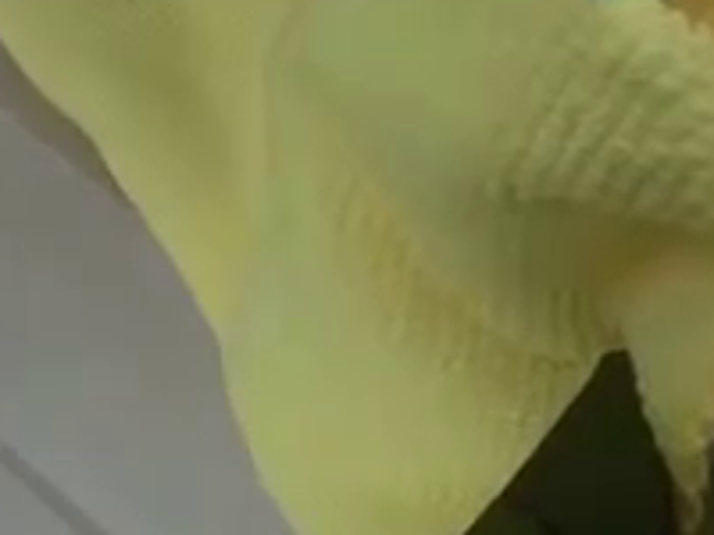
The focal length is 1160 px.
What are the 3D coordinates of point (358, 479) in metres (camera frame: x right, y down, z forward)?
(0.001, 0.022, 0.126)

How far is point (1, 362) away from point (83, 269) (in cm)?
2.1

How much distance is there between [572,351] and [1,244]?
4.75 inches

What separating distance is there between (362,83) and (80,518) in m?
0.11

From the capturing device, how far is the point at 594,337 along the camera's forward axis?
0.10 m

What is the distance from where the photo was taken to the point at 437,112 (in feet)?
0.34

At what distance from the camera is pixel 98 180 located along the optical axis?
7.55 inches

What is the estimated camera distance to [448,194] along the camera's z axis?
0.353ft

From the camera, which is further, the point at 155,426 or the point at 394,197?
the point at 155,426

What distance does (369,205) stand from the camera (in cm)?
11.7

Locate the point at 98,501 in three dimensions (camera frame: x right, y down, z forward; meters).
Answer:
(-0.040, 0.037, 0.194)

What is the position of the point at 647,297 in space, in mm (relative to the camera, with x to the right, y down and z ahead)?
(25, 3, 98)

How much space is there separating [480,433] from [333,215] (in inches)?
1.06

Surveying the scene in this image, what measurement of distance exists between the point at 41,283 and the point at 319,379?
84mm

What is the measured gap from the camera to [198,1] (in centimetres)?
15.9

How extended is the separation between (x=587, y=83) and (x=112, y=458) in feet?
0.40

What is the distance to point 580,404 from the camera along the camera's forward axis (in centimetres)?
9.1

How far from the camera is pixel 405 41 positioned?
0.354ft

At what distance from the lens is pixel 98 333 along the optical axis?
193 millimetres
